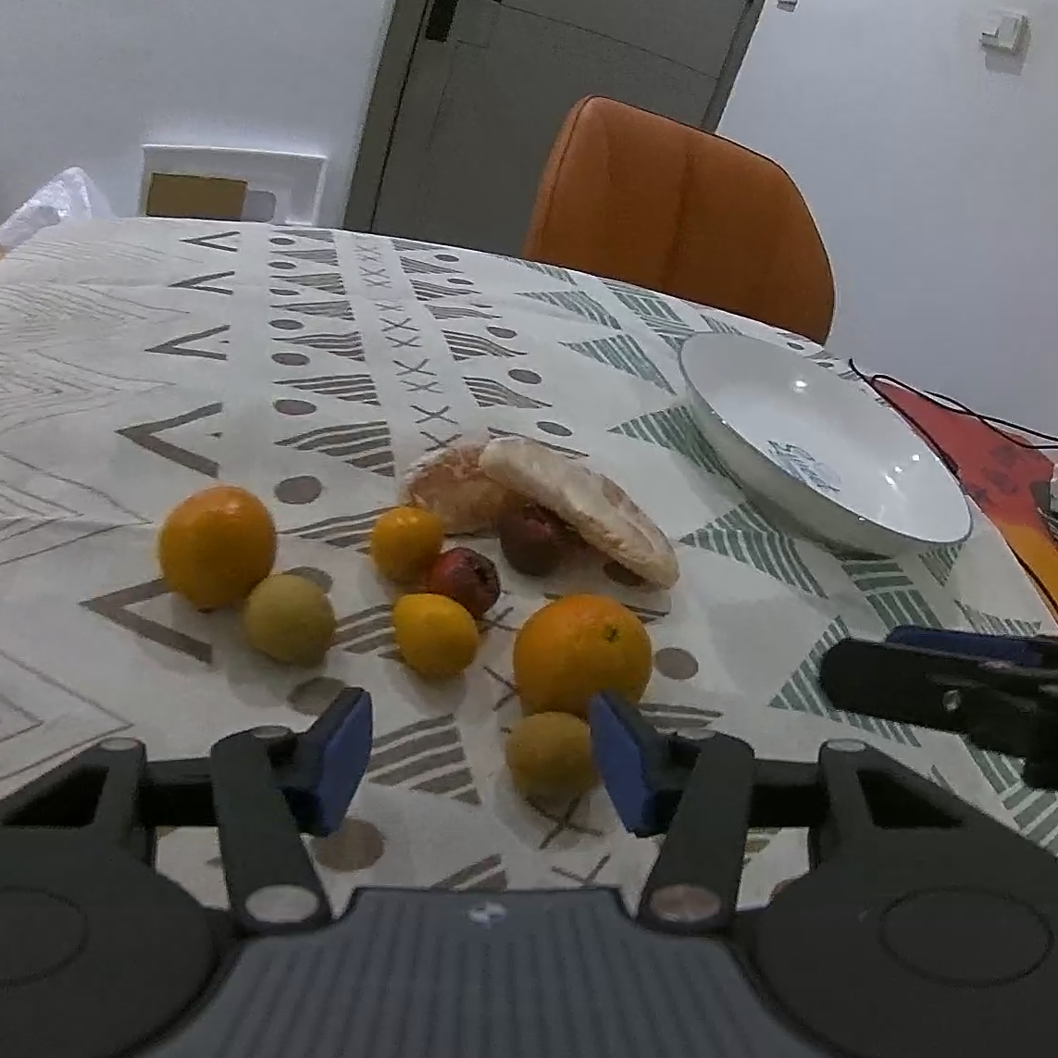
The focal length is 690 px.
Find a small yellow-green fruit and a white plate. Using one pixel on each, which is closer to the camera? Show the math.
Small yellow-green fruit: at (289, 616), depth: about 18.8 cm
White plate: at (803, 437), depth: about 41.3 cm
Depths: 18.8 < 41.3
Closer: small yellow-green fruit
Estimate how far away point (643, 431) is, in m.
0.36
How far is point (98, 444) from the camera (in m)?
0.24
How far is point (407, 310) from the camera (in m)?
0.39
